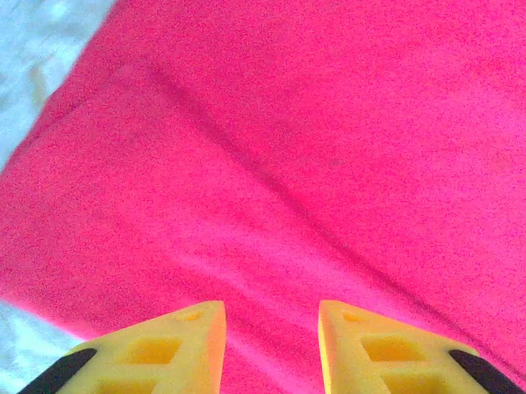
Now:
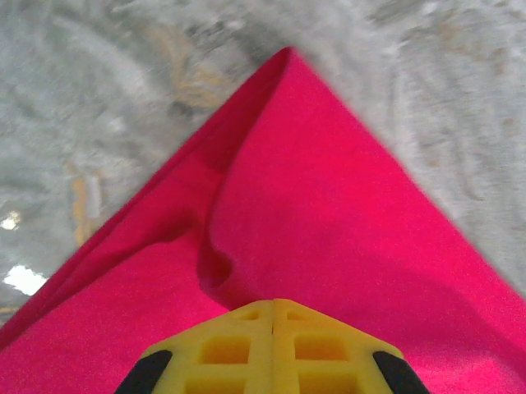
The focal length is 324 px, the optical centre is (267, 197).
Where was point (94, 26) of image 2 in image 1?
out of view
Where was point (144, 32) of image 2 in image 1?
out of view
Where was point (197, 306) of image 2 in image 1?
[168, 189]
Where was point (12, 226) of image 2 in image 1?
out of view
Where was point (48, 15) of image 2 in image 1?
out of view
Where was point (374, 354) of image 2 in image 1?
on the gripper
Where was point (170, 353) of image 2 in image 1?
on the gripper
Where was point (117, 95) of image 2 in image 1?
out of view
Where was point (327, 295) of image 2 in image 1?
[316, 175]
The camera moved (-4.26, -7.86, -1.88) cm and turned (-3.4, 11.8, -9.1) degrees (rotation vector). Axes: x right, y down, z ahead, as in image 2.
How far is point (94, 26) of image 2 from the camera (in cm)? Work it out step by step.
Same point in image 1: out of view, so can't triangulate
Depth by eye ~ 12.9 cm
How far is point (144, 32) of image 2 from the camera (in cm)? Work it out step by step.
Same point in image 1: out of view, so can't triangulate
Depth by eye ~ 13.5 cm
